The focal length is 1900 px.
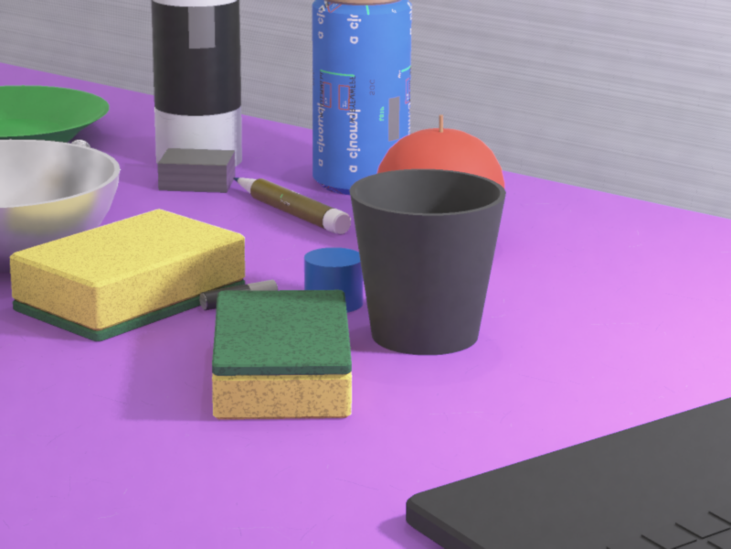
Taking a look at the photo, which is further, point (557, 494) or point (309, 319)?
point (309, 319)

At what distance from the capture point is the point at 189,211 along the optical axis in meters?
1.220

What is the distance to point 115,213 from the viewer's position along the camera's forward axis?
121.6 centimetres

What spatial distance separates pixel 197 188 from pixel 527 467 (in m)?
0.477

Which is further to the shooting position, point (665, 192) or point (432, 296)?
point (665, 192)

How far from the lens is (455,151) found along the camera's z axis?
3.664 feet

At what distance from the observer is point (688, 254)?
1149mm

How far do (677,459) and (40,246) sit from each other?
0.391m

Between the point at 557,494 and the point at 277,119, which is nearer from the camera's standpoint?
the point at 557,494

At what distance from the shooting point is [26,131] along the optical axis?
4.536 feet

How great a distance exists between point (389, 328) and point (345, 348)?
2.87 inches

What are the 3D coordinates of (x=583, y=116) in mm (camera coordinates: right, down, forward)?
(177, -128, 1544)

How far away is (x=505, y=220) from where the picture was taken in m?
1.208

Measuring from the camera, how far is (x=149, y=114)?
1444 millimetres

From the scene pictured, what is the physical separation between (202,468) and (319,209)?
0.348m

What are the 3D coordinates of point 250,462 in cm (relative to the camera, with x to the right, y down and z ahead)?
(-5.3, 8.6, 87.1)

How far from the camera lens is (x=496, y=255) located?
1145 millimetres
